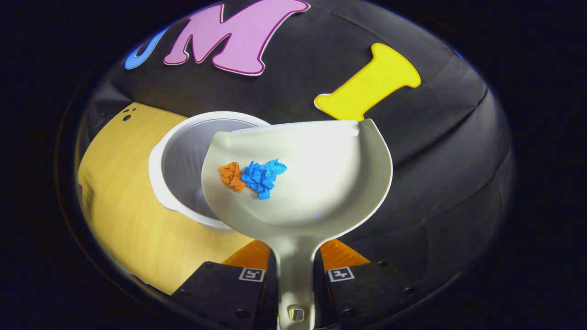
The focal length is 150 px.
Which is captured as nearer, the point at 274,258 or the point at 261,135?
the point at 274,258

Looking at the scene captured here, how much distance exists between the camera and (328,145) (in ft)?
0.578

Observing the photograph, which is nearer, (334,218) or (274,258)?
(274,258)

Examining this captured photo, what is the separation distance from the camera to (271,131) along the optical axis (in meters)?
0.185

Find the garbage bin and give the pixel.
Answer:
(183, 160)

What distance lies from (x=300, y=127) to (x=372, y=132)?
3.67 inches

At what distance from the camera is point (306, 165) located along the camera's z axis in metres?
0.174

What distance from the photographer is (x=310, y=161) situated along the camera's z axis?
175 mm

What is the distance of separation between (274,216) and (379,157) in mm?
140

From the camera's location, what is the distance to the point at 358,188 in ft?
0.502

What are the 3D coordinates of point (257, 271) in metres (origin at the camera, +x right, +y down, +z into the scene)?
(-0.022, 0.072, 0.067)

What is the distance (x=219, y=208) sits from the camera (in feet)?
0.421

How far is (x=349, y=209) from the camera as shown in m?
0.142

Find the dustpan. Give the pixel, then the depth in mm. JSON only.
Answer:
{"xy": [321, 183], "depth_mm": 166}

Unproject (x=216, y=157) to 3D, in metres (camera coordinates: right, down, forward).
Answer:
(-0.099, -0.015, 0.167)

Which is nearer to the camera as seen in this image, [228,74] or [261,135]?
[261,135]

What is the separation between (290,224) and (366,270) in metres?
0.096

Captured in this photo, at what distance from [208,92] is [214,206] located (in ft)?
1.444

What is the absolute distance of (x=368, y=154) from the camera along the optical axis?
16.3 cm
